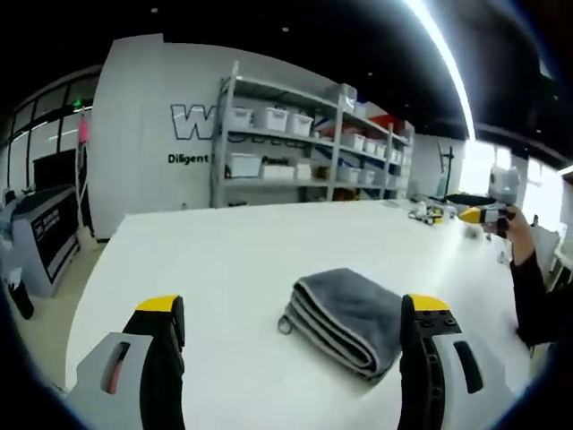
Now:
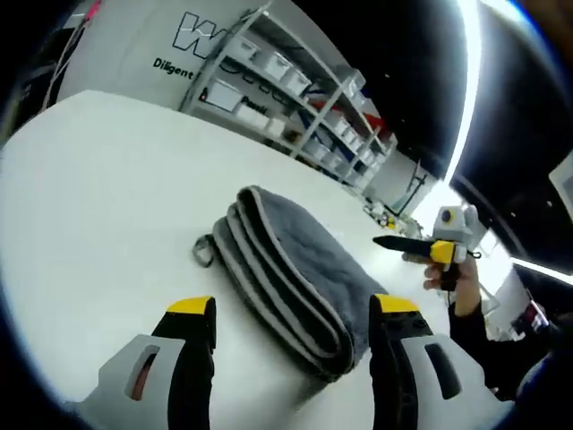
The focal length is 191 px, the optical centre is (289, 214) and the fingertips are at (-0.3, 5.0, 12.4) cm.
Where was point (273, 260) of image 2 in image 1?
[324, 320]
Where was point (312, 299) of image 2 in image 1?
[350, 337]
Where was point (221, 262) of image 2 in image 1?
[296, 329]
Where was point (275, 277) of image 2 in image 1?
[327, 329]
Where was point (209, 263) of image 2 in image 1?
[289, 332]
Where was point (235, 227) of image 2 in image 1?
[298, 307]
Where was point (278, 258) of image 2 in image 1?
[326, 318]
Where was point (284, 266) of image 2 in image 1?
[330, 322]
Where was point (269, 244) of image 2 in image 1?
[320, 311]
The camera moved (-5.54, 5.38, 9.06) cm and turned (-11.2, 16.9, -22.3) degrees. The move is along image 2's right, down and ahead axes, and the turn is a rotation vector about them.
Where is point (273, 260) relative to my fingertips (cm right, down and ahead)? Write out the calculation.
In image 1: (324, 320)
Lens distortion: large, but it has little effect on this depth
Corrected for the turn = (324, 320) rotated by (11.2, -16.9, 22.3) degrees = (235, 272)
Disparity in x = 235 − 273 = -38 px
Pixels from centre = 235 − 289 = -54 px
Depth = (focal length × move right − pixels from centre × move ahead) / disparity = (191 × (-5.54) − (-54) × 9.06) / (-38) = (-1058.14 − (-489.24)) / (-38) = -568.9 / (-38) = 15.0 cm
Right of the camera = (x − centre x) × depth / focal length = (273 − 289) × 15.0 / 191 = -1.3 cm
Down from the camera = (y − centre y) × depth / focal length = (260 − 214) × 15.0 / 191 = 3.6 cm
Offset = (right, down, depth) − fingertips = (-1.3, 3.6, 15.0) − (-0.3, 5.0, 12.4) = (-1.0, -1.4, 2.6) cm
Would closing now pinch that exact spot? no
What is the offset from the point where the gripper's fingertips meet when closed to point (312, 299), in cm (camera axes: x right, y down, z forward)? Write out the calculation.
In image 1: (350, 337)
Lens distortion: large, but it has little effect on this depth
Corrected for the turn = (350, 337) rotated by (11.2, -16.9, 22.3) degrees = (252, 291)
Disparity in x = 252 − 312 = -60 px
Pixels from centre = 252 − 289 = -37 px
Depth = (focal length × move right − pixels from centre × move ahead) / disparity = (191 × (-5.54) − (-37) × 9.06) / (-60) = (-1058.14 − (-335.22)) / (-60) = -722.92 / (-60) = 12.0 cm
Right of the camera ≈ 1.5 cm
Down from the camera ≈ 5.9 cm
Offset = (right, down, depth) − fingertips = (1.5, 5.9, 12.0) − (-0.3, 5.0, 12.4) = (1.8, 0.9, -0.4) cm
Would closing now pinch that exact spot? yes
